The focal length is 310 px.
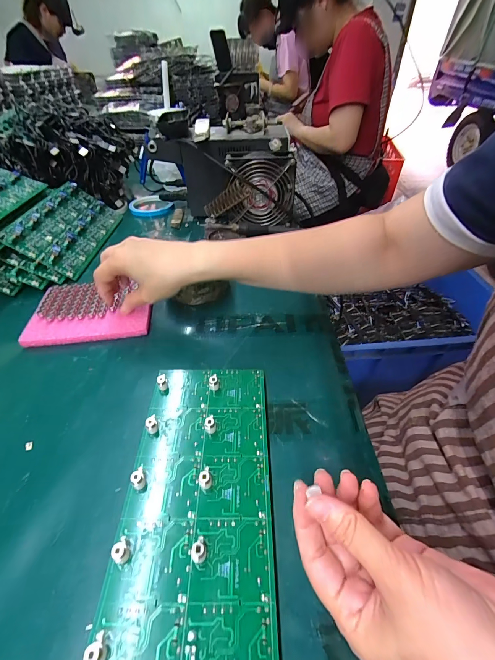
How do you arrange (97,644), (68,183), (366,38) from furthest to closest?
(366,38), (68,183), (97,644)

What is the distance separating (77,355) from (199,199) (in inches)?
16.53

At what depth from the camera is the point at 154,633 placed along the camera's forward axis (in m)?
0.177

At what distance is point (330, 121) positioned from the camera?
0.902 m

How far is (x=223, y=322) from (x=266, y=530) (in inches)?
9.33

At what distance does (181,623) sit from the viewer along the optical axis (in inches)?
7.12

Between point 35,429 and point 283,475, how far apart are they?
231mm

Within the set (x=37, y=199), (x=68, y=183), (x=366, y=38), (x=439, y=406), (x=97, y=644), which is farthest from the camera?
(x=366, y=38)

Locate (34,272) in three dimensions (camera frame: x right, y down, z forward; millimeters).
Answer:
(-300, -80, 431)

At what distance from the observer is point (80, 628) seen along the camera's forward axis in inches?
7.32

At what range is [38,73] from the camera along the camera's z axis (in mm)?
840

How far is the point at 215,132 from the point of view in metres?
0.548

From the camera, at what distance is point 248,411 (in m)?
0.287

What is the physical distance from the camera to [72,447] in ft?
0.886

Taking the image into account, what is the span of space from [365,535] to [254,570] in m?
0.084

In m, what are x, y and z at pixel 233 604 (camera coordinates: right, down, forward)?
(-0.009, 0.168, 0.187)

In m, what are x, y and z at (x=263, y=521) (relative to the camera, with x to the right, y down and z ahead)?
(0.011, 0.138, 0.221)

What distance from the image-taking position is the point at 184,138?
1.686 feet

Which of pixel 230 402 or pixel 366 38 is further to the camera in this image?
pixel 366 38

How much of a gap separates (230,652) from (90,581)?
0.101 metres

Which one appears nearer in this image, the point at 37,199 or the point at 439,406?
the point at 439,406

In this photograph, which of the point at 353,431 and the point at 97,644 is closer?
the point at 97,644

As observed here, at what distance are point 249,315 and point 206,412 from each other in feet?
0.511
